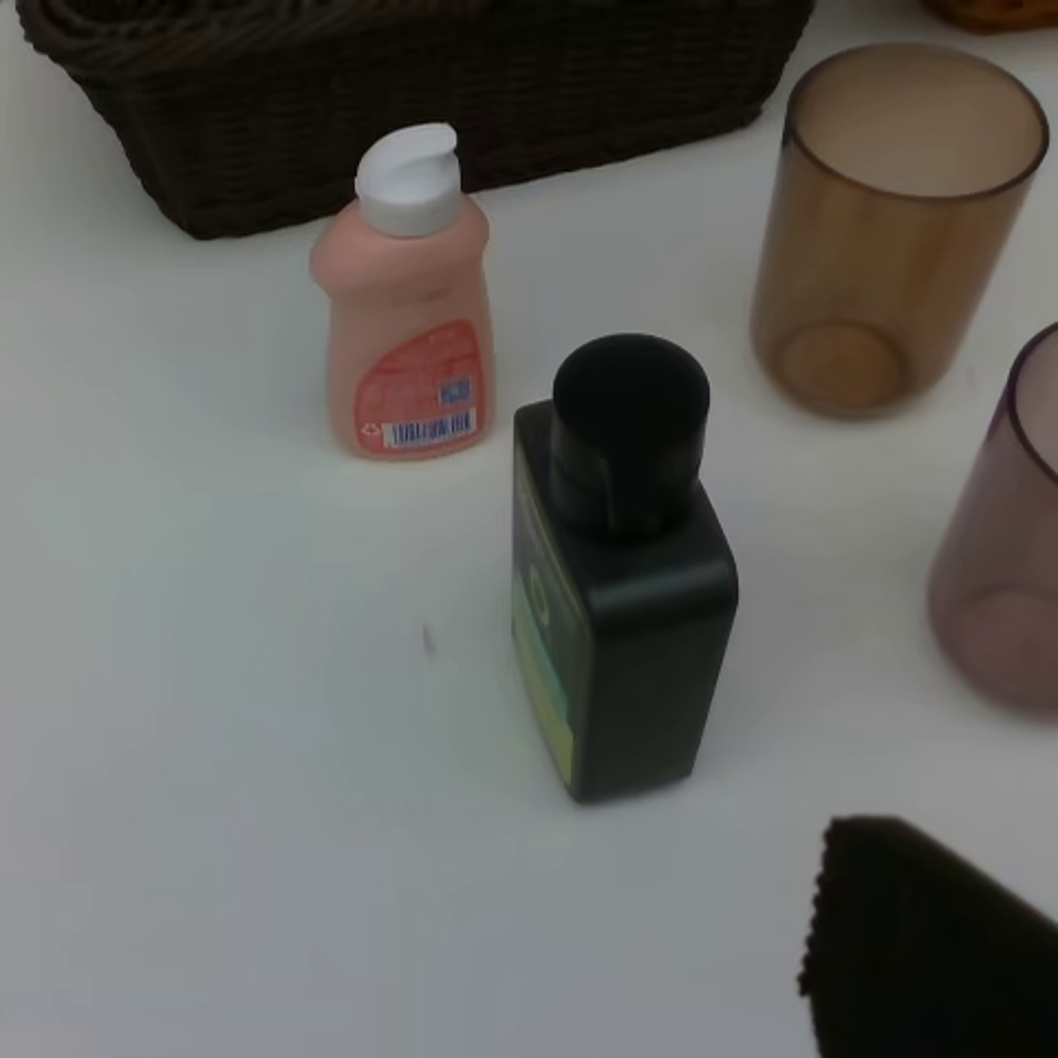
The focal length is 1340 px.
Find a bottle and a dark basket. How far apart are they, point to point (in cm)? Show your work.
Bottle: pixel (624, 563), depth ~ 29.0 cm
Dark basket: pixel (247, 109), depth ~ 46.6 cm
Offset across the image ~ 17.9 cm
Depth offset = 46.6 - 29.0 = 17.6 cm
Total distance = sqrt(offset across the image**2 + depth offset**2) = sqrt(17.9**2 + 17.6**2) = 25.1 cm
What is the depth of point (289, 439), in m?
0.46
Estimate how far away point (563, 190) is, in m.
0.53
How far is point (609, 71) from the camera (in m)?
0.49
